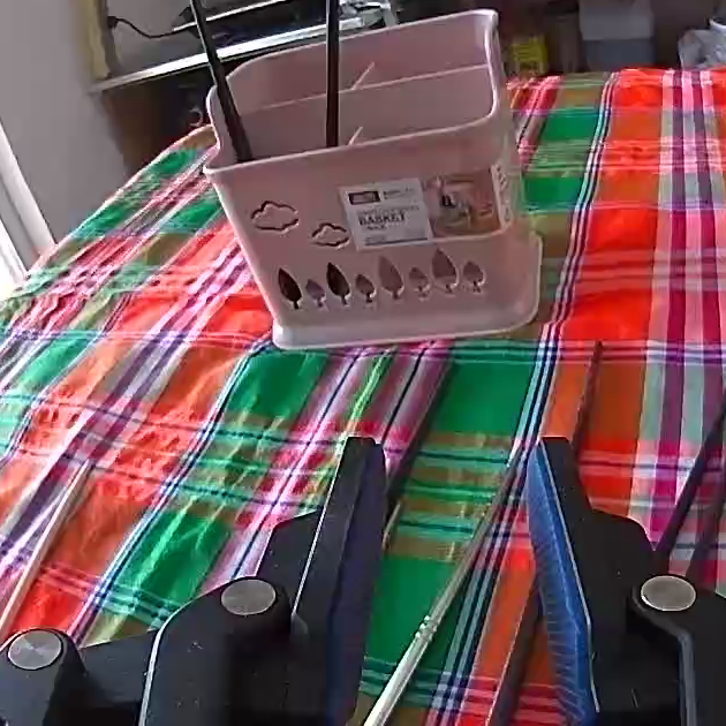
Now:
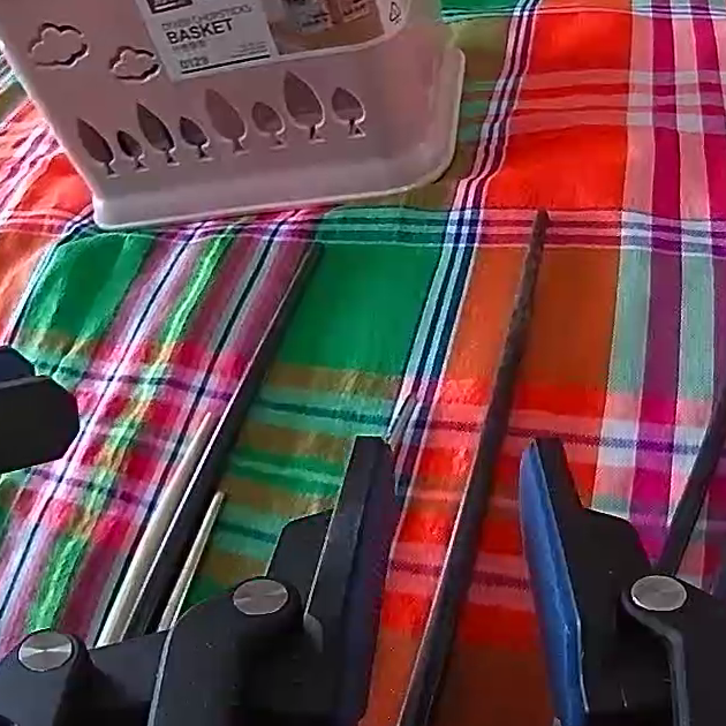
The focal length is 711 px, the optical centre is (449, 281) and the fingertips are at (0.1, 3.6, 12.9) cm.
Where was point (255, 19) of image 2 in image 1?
[420, 214]
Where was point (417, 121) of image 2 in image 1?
[517, 285]
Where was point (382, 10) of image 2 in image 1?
[500, 214]
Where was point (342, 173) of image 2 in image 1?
[464, 318]
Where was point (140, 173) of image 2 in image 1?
[319, 310]
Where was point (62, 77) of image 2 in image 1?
[275, 239]
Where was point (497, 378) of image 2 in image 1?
[573, 439]
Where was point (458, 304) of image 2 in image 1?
[546, 397]
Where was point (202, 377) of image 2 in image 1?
[380, 440]
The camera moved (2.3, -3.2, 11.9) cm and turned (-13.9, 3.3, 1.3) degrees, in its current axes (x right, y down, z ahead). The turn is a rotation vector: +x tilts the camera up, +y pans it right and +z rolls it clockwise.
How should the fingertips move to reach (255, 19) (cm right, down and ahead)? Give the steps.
In image 1: (420, 214)
Lens distortion: too large to triangulate
Estimated depth ≈ 19.0 cm
Right of the camera ≈ -5.6 cm
Down from the camera ≈ -7.6 cm
From the fingertips = (right, down, depth) - fingertips = (-5.6, -7.6, 19.0) - (0.1, 3.6, 12.9) = (-5.7, -11.2, 6.1) cm
Is that point where the fingertips would close? no
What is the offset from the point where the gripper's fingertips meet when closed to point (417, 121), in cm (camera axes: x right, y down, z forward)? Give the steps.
In image 1: (517, 285)
Lens distortion: small
Corrected for the turn = (517, 285) rotated by (13.9, -3.3, -1.3) degrees = (475, 108)
Disparity in x = 475 - 417 = 58 px
Pixels from centre = 475 - 449 = 26 px
Depth = (focal length * move right - pixels from centre * move ahead) / disparity = (711 * 2.3 - 26 * 11.9) / 58 = (1635.3 - 309.4) / 58 = 1325.9 / 58 = 22.9 cm
Right of the camera ≈ -1.1 cm
Down from the camera ≈ -5.3 cm
From the fingertips = (right, down, depth) - fingertips = (-1.1, -5.3, 22.9) - (0.1, 3.6, 12.9) = (-1.2, -8.9, 10.0) cm
Is that point where the fingertips would close? no
